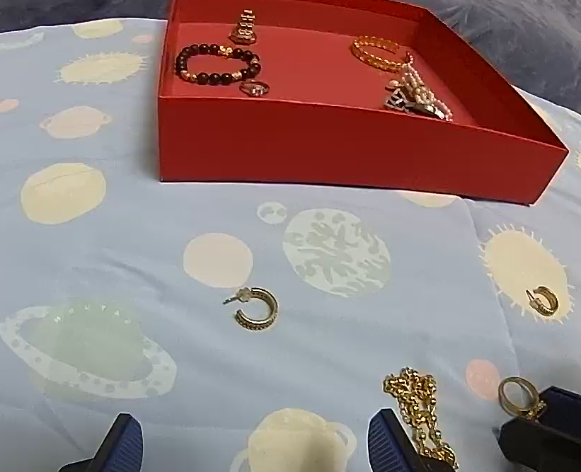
Is the camera closer to the surface at (320, 412) than to the surface at (82, 221)? (yes/no) -> yes
Say the depth of the surface at (204, 90). I need it in millimetres. No need to be exact. -> Depth: 282 mm.
From the camera, how far is the surface at (8, 304) (millimetres)? No need to be exact. -> About 151 mm from the camera.
How far away from the viewer does the surface at (8, 175) sit (millimetres)? No need to be exact. -> The camera is 200 mm from the surface at (8, 175).
The surface at (399, 13) further away than the surface at (88, 400)? (yes/no) -> yes
What is the true 3D distance from the surface at (8, 175) to the surface at (204, 90) (millimetres)? No need to be exact. -> Best guess: 139 mm.
